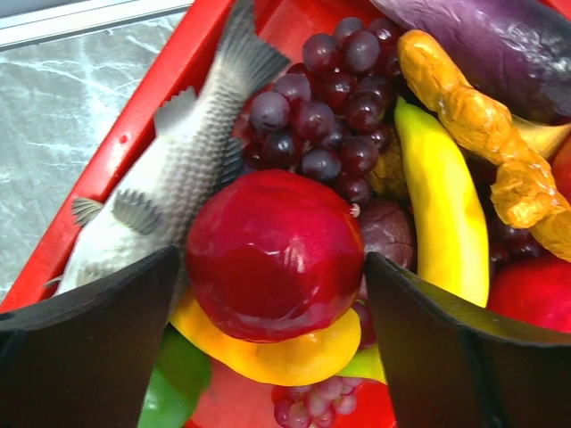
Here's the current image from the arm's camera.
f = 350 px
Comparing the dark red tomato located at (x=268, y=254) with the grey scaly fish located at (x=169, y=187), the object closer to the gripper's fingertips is the dark red tomato.
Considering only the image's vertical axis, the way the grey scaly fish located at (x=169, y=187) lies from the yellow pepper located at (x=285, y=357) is up.
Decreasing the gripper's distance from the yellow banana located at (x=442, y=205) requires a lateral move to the right.
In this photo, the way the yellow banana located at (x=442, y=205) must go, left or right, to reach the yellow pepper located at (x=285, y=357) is left.
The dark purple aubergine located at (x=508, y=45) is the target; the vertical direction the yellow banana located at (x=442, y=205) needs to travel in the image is up.
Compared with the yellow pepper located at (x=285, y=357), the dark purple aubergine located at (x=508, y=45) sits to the right in the photo.
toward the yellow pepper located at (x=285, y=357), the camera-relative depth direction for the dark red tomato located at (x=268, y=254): farther
